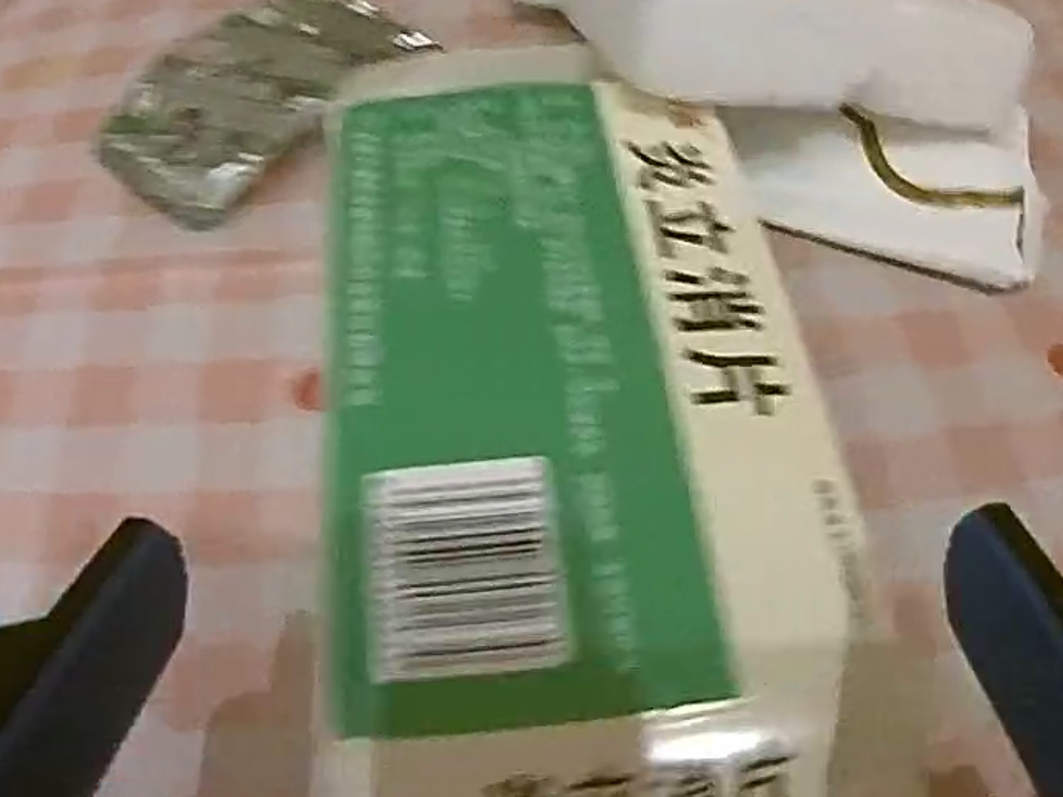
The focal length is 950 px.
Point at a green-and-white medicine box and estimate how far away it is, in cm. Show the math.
Pixel: (570, 461)
Edges: (323, 508), (825, 413)
Size in the image = √((825 − 323)² + (508 − 413)²) = 511 px
Actual size ≈ 7.9 cm
Distance = focal length × actual size ÷ size in the image = 950 × 7.9 ÷ 511 = 14.7 cm
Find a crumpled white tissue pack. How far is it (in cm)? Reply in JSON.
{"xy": [795, 8], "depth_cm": 19.3}
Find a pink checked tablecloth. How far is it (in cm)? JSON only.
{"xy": [77, 338], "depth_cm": 18.3}
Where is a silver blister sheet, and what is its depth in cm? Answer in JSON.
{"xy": [242, 104], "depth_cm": 21.8}
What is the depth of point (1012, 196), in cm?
20.9
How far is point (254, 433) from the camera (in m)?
0.170
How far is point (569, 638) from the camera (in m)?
0.120
